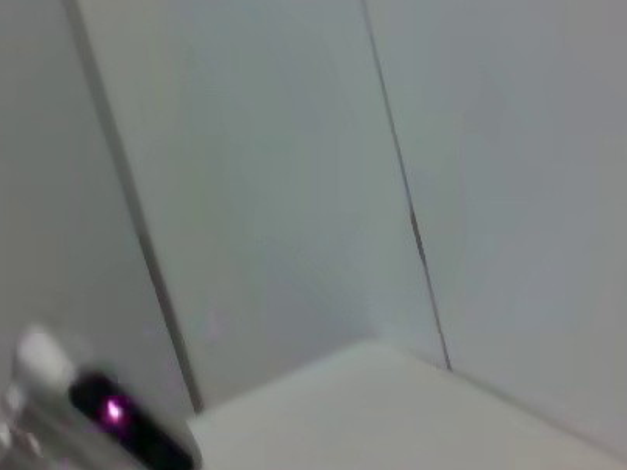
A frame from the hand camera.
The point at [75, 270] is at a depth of 1413mm.
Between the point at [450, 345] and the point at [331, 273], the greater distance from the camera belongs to the point at [331, 273].
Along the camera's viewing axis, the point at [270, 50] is 781mm out.
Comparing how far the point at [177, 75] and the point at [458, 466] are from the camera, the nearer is the point at [458, 466].
